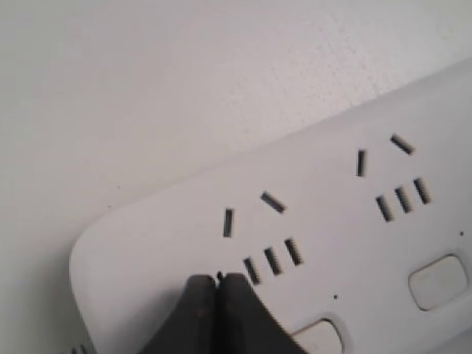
- lateral correction for the power strip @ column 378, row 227: Right: 4.5 centimeters
- Cam view up-or-down from the gripper's centerline for the power strip: Up
- remaining stroke from the gripper tips to the power strip: 2.8 centimeters
